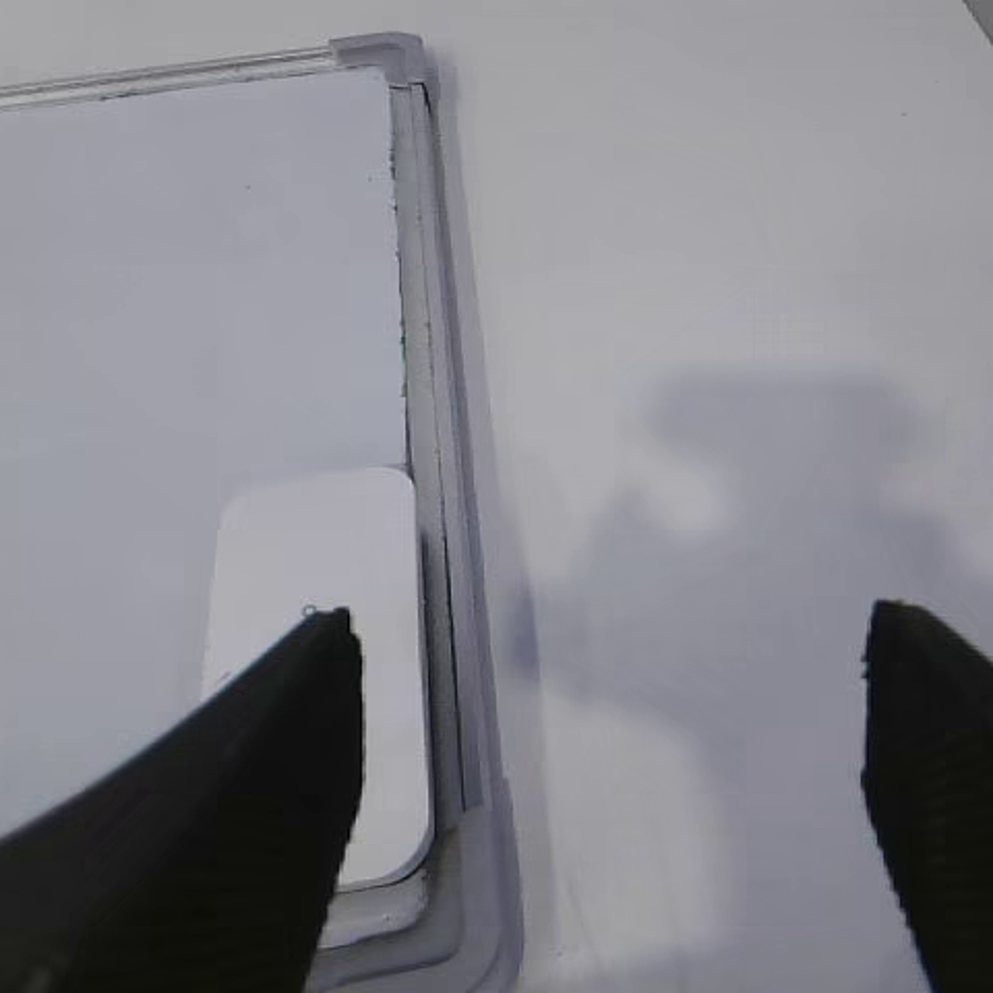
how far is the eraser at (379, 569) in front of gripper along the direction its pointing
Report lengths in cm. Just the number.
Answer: 16.7
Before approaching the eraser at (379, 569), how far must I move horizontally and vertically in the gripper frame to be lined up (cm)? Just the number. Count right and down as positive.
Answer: (-6.6, 8.4)
